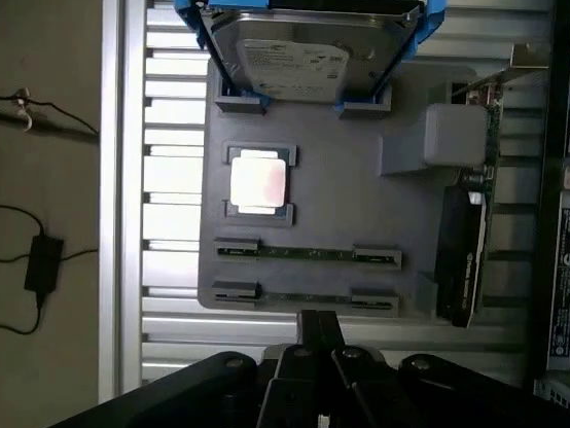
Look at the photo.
<question>What depth does the camera see the grey holder seen at column 377, row 255 at? Use m. Answer in a sentence.</question>
<answer>From where the picture was taken, the grey holder seen at column 377, row 255 is about 0.312m away.</answer>
<question>How much distance separates the camera from the CPU chip seen at column 257, row 179? Use m. Answer in a sentence.</question>
<answer>The range from the camera to the CPU chip seen at column 257, row 179 is 0.312m.</answer>
<question>Depth check: which is nearer the camera, the spot at column 324, row 232 or the spot at column 83, row 115? Answer in a sentence.</question>
<answer>Between the spot at column 324, row 232 and the spot at column 83, row 115, the one closer to the camera is the spot at column 324, row 232.</answer>
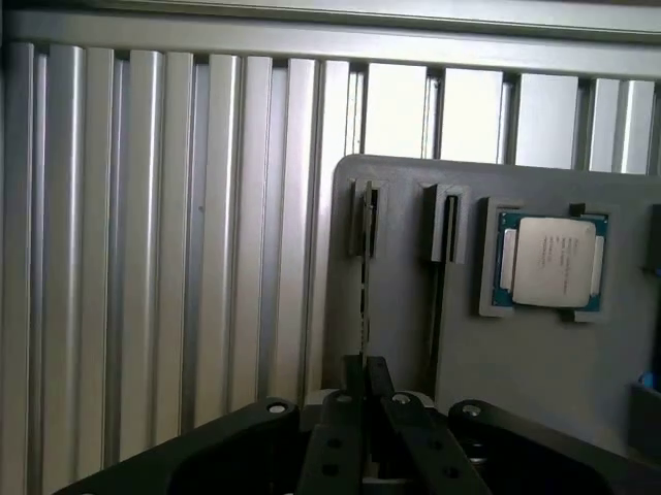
<question>What depth does the camera see the processor lid seen at column 546, row 261 at? Use m. Answer in a sentence.</question>
<answer>From where the picture was taken, the processor lid seen at column 546, row 261 is about 0.190m away.</answer>
<question>How much distance separates the camera from the spot at column 636, row 392? Use m. Answer in a sentence.</question>
<answer>The range from the camera to the spot at column 636, row 392 is 0.204m.</answer>
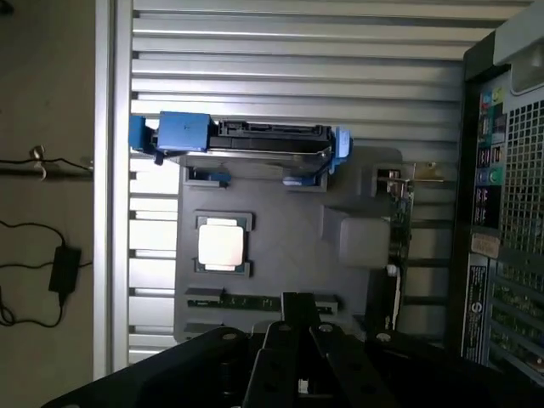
<question>What depth does the camera see the tray seen at column 289, row 251 at? Use m. Answer in a sentence.</question>
<answer>From where the picture was taken, the tray seen at column 289, row 251 is about 0.328m away.</answer>
<question>How much distance separates the camera from the spot at column 168, row 374? Use m. Answer in a sentence.</question>
<answer>The range from the camera to the spot at column 168, row 374 is 0.084m.</answer>
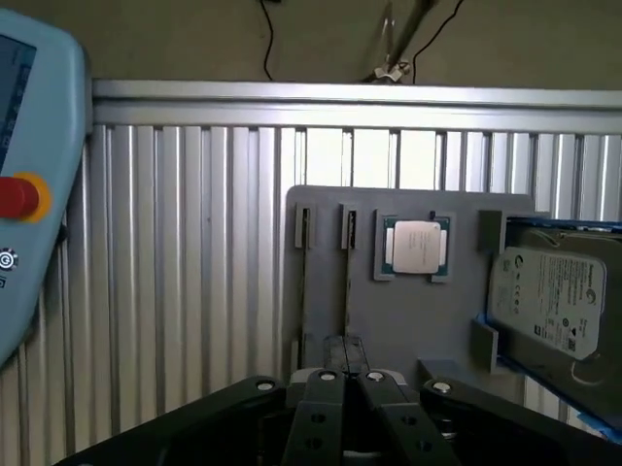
<question>What depth does the camera see the square silver processor chip seen at column 417, row 246 at? Use m. Answer in a sentence.</question>
<answer>From where the picture was taken, the square silver processor chip seen at column 417, row 246 is about 0.306m away.</answer>
<question>How much distance separates the camera from the silver slatted metal table seen at column 195, row 244? Use m. Answer in a sentence.</question>
<answer>The range from the camera to the silver slatted metal table seen at column 195, row 244 is 0.327m.</answer>
